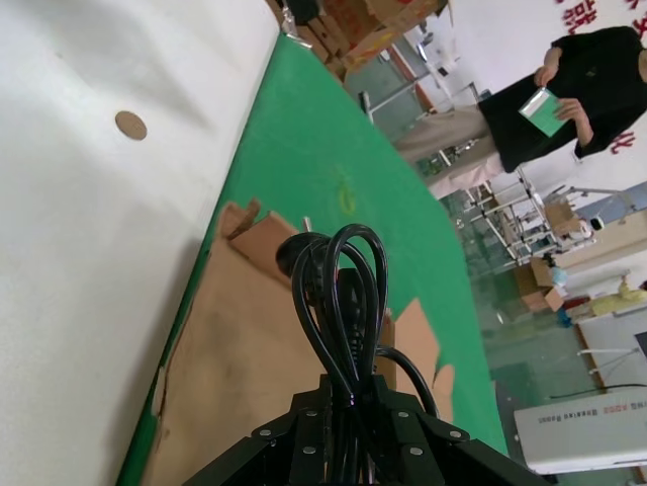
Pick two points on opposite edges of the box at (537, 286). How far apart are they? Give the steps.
Actual size: about 56.7 cm
Opposite edges: (528, 264), (546, 308)
Apparent size = sqrt((546 - 528)^2 + (308 - 264)^2) = 48 px
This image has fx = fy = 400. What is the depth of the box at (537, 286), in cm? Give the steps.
Distance from the camera = focal length * actual size / apparent size = 400 * 56.7 / 48 = 472.5 cm
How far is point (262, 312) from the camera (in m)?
0.33
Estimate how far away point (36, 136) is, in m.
0.25
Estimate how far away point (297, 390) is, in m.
0.33
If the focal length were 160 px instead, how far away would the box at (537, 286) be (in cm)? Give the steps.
Distance from the camera = focal length * actual size / apparent size = 160 * 56.7 / 48 = 189.0 cm
